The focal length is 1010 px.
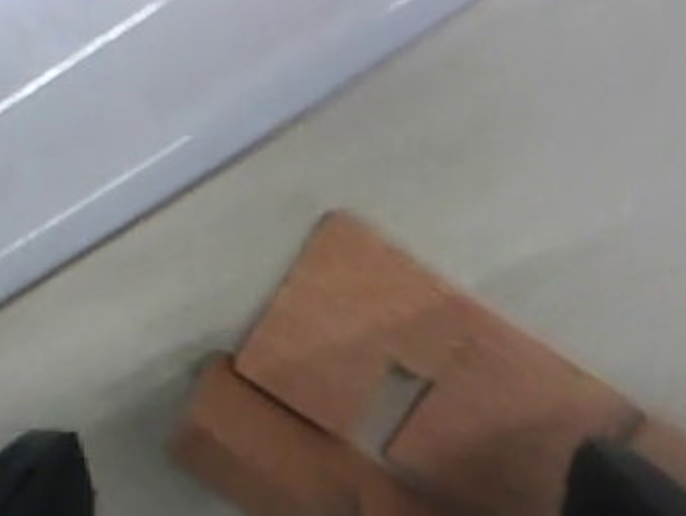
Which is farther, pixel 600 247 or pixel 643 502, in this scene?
pixel 600 247

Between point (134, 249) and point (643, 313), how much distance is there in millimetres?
69

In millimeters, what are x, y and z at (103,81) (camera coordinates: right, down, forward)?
(-30, -22, 128)

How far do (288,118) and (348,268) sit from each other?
0.069ft

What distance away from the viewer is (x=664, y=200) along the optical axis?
13.3 centimetres

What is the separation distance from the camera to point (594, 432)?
0.450ft

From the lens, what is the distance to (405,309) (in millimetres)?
134

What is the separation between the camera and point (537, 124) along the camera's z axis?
0.13 metres

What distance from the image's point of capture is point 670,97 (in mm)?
131

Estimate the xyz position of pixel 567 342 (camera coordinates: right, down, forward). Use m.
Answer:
(0.030, 0.011, 0.136)

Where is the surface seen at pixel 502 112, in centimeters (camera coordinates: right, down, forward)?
(2.0, -1.9, 13.1)

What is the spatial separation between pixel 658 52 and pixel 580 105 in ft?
0.04

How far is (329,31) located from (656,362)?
62mm

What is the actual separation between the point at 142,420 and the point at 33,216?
0.103 feet

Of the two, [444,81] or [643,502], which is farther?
[444,81]

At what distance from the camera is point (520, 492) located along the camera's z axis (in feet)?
0.46

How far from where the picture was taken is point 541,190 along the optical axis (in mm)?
133

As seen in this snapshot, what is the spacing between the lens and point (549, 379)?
0.14 m

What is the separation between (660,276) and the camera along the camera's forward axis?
0.14 meters

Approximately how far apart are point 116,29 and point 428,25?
3.9 centimetres

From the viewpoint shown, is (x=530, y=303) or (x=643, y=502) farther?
(x=530, y=303)
